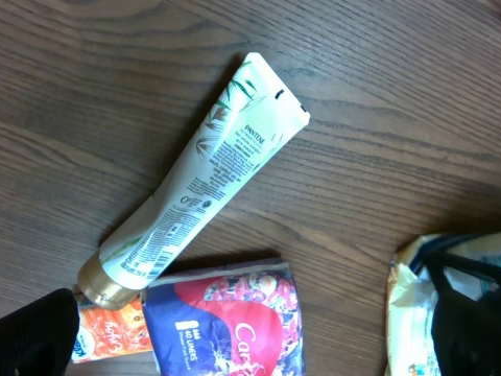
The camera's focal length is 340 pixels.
> Trimming the picture strip by strip from its top, does the white shampoo tube survive longer than the small orange packet located at <114, 335>?
no
> Starting at the white shampoo tube in the picture, which direction, right or left, leads horizontally to the small orange packet located at <114, 335>?
left
> If a laser pointer's dot moved from the white shampoo tube to the small orange packet located at <114, 335> on a screen displaying this picture, would it travel left or right?
left
> Printing this photo line by line beginning at the top, would the small orange packet located at <114, 335> start printing earlier than the white shampoo tube?
no
